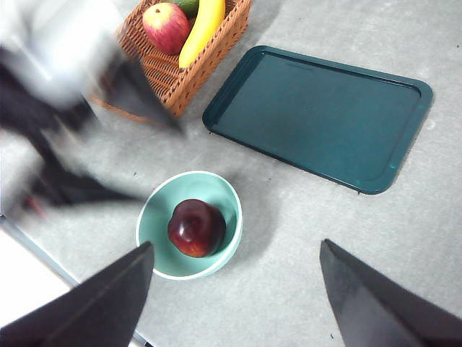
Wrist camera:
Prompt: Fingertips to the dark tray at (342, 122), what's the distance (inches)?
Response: 12.8 inches

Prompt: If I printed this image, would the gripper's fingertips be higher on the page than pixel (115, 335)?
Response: yes

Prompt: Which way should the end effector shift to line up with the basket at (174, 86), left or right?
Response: left

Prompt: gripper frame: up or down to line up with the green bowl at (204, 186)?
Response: down

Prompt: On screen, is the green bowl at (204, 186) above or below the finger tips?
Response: above

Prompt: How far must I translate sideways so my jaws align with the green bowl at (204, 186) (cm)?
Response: left by 4.0 centimeters

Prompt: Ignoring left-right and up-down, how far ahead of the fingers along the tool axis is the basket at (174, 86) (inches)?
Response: 13.6 inches

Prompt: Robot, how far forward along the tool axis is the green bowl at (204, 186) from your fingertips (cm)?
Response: 25.9 centimeters

